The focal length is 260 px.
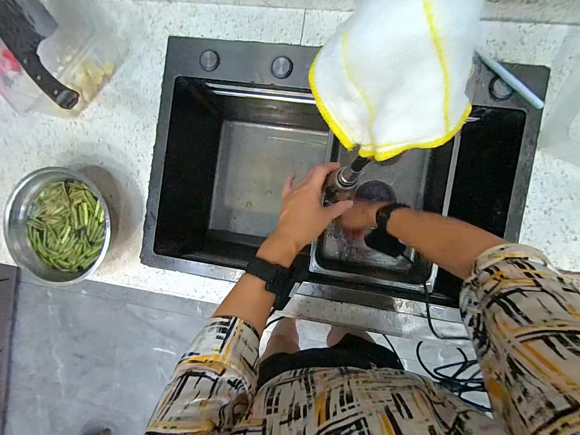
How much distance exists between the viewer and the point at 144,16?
0.54 metres

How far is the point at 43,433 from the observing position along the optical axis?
4.564ft

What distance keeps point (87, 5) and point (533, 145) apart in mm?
875

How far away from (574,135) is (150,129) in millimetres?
766

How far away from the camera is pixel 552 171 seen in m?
0.44

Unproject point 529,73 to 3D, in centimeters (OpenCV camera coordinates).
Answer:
(40.3, -24.2, 44.2)

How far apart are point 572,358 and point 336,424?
17.6cm

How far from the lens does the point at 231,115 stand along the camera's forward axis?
2.342 ft

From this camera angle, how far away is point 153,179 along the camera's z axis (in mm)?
540

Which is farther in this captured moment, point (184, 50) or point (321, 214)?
point (184, 50)

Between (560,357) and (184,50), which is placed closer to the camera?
(560,357)

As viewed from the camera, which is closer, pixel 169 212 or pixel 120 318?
pixel 169 212

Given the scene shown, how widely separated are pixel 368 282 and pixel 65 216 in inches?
24.09

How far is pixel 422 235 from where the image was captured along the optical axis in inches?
15.59

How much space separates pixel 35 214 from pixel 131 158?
8.38 inches

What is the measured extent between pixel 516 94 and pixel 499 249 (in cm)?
31.9

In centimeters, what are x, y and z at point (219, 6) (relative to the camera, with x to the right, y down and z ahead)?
(-13.5, -40.5, 51.5)

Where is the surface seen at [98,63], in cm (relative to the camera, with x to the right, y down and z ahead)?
(-38.9, -31.2, 54.9)

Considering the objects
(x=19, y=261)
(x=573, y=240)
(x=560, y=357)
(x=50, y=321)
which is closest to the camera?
(x=560, y=357)

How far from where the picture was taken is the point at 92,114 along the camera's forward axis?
55.7 cm

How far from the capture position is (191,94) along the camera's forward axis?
22.65 inches

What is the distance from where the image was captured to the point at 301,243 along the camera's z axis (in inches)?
14.37

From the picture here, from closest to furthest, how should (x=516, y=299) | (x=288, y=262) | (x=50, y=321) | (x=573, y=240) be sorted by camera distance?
1. (x=516, y=299)
2. (x=288, y=262)
3. (x=573, y=240)
4. (x=50, y=321)
